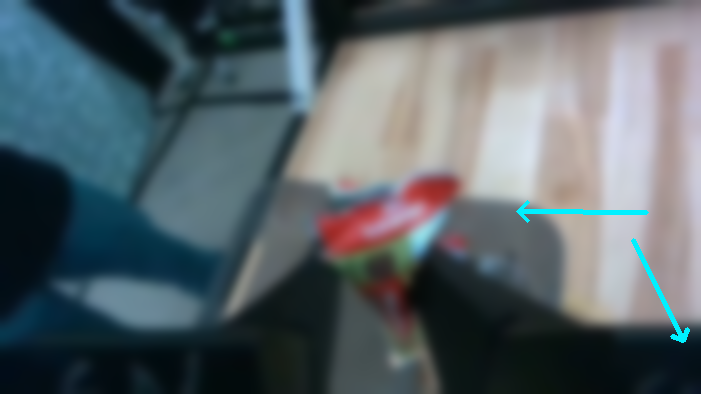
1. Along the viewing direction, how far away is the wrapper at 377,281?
9.3 centimetres
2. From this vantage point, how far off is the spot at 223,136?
183.8 centimetres
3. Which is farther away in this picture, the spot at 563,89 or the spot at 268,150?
the spot at 268,150
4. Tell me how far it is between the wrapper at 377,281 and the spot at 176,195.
188.6 centimetres
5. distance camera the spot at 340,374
25.2 centimetres
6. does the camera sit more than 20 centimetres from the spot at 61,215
yes
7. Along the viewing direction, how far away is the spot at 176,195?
177.2 centimetres
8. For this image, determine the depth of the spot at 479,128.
30.2 centimetres
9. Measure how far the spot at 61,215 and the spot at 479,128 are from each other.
61.0 centimetres
